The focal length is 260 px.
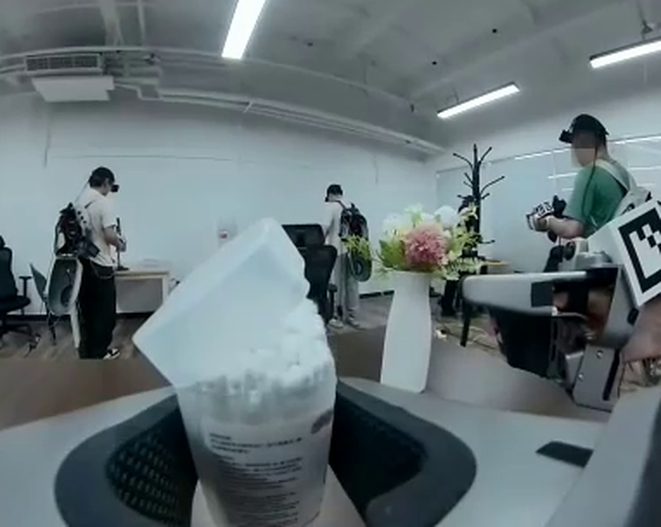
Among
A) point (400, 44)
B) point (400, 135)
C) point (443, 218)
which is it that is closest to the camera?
point (443, 218)

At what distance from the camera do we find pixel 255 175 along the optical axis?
10.784ft

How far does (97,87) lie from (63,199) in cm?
138.3

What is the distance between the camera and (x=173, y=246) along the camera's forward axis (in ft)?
9.039

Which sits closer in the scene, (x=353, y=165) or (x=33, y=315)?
(x=33, y=315)

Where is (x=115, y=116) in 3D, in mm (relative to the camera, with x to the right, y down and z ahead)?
(-2524, -1844, 2205)

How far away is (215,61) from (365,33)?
6.370ft

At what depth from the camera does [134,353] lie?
178.1cm

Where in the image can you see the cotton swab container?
(260,436)

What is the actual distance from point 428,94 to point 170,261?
497.6 cm

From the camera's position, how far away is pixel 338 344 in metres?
0.715

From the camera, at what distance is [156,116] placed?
2501mm

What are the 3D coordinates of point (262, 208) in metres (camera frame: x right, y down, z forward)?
(-0.896, -0.749, 3.369)

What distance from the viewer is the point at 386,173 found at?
4637 mm

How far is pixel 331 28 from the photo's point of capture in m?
2.617

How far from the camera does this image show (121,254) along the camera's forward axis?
7.925 ft

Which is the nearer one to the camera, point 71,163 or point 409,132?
point 71,163

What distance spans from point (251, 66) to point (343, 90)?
152.1 cm
